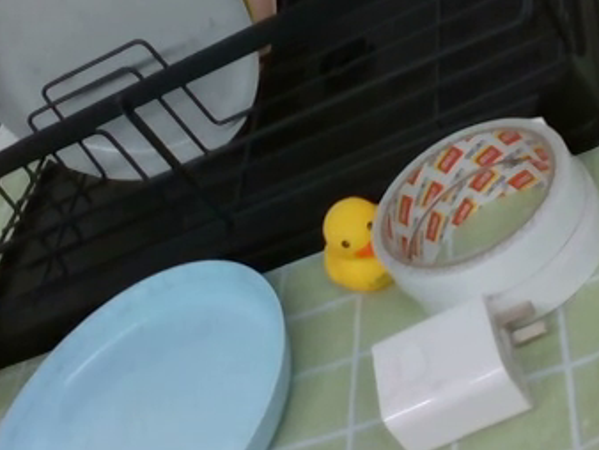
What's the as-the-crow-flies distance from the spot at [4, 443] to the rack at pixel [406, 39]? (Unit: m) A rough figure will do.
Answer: 0.32 metres.
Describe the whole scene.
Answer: A black wire rack holding a pale round dish stands on a tiled counter. In front of it are a light blue round dish, a small yellow rubber duck, a roll of white tape and a white plug adapter.
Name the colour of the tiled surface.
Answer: Light green
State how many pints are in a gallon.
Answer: Eight pints
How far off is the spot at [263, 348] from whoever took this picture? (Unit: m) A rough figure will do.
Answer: 0.51 metres.
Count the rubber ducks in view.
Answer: One
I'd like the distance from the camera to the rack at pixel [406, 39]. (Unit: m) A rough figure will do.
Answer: 0.62 metres.
